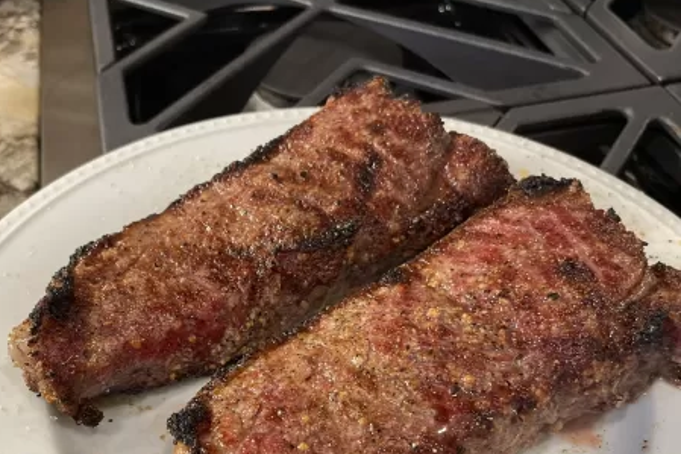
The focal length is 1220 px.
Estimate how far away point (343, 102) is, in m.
0.458
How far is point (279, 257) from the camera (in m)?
0.416
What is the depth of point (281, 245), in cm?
41.6
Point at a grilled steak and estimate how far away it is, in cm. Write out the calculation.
Pixel: (252, 249)
Edge pixels: (25, 372), (475, 140)
Apparent span = √((475 − 25)² + (372 − 140)²) = 506 px
Real span ≈ 17.5 cm
Distance from the camera = focal length × real span ÷ apparent span = 1220 × 17.5 ÷ 506 = 42.2 cm
